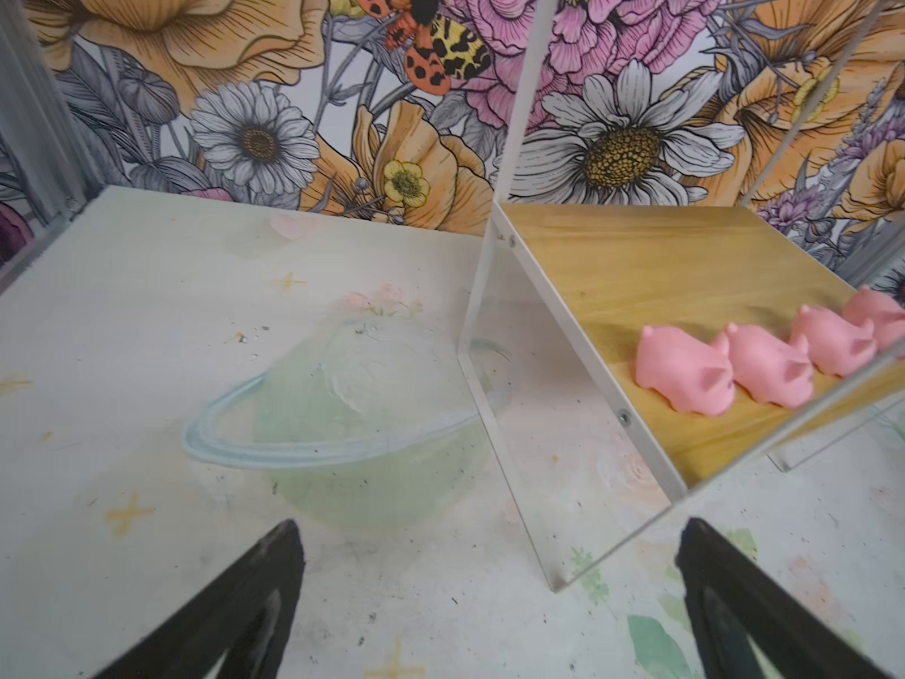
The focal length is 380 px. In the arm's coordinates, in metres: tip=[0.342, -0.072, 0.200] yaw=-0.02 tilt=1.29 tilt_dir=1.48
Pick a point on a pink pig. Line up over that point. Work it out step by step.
Pink pig: at (685, 369)
Going straight down, the gripper lands at: (411, 669)
Error right in the picture ≈ 0.091 m
Error up in the picture ≈ 0.076 m
Picture right, in the arm's axes = (cos(yaw), sin(yaw)) = (cos(-0.02), sin(-0.02)) = (1.000, -0.020)
Picture up, in the arm's axes = (-sin(yaw), cos(yaw)) = (0.020, 1.000)
Move = error right * picture right + error up * picture up = 0.091 * (1.000, -0.020) + 0.076 * (0.020, 1.000) = (0.093, 0.074) m
New position = tip + move = (0.342, -0.072) + (0.093, 0.074) = (0.435, 0.002) m
Length of the move = sqrt(0.093^2 + 0.074^2) = 0.119 m
Lined up before moving (within 0.02 m)? 0.119 >= 0.02, so no
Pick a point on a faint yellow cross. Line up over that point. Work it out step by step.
Faint yellow cross: at (120, 517)
Going straight down, the gripper lands at: (411, 669)
Error right in the picture ≈ -0.185 m
Error up in the picture ≈ 0.062 m
Picture right, in the arm's axes = (cos(yaw), sin(yaw)) = (cos(-0.02), sin(-0.02)) = (1.000, -0.020)
Picture up, in the arm's axes = (-sin(yaw), cos(yaw)) = (0.020, 1.000)
Move = error right * picture right + error up * picture up = -0.185 * (1.000, -0.020) + 0.062 * (0.020, 1.000) = (-0.184, 0.066) m
New position = tip + move = (0.342, -0.072) + (-0.184, 0.066) = (0.158, -0.006) m
Length of the move = sqrt((-0.184)^2 + 0.066^2) = 0.195 m
Lined up before moving (within 0.02 m)? 0.195 >= 0.02, so no
